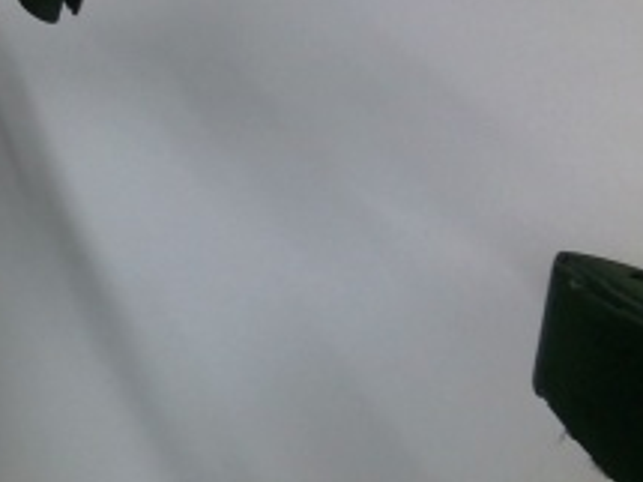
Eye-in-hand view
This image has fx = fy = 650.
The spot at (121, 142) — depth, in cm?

31.6

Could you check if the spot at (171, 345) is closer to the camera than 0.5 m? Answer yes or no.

Yes

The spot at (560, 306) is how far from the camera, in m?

0.097

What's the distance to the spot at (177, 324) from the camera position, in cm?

24.6

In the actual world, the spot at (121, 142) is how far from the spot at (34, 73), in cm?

9.1

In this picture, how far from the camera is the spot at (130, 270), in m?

0.262

